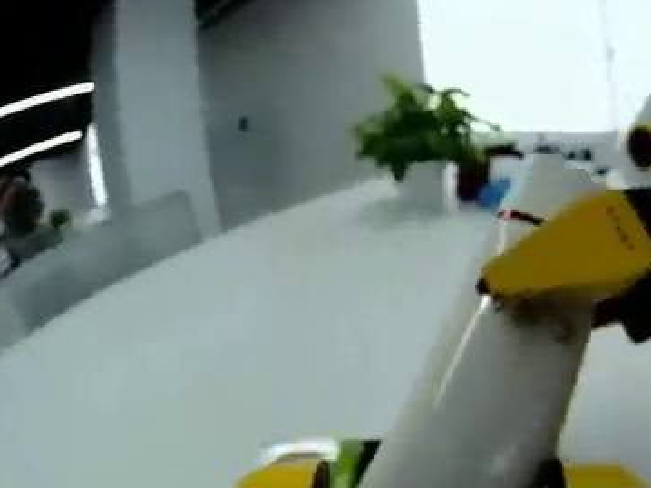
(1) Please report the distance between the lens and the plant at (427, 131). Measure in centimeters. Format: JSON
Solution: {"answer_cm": 93.4}
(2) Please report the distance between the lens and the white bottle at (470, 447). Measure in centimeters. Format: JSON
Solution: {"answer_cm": 7.5}
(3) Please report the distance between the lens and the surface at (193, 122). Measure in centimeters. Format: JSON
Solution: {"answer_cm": 268.6}
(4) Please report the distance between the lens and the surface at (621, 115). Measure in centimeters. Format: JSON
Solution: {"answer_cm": 159.0}
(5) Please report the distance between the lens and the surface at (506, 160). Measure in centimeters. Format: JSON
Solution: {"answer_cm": 90.8}
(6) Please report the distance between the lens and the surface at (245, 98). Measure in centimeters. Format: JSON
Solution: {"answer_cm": 306.9}
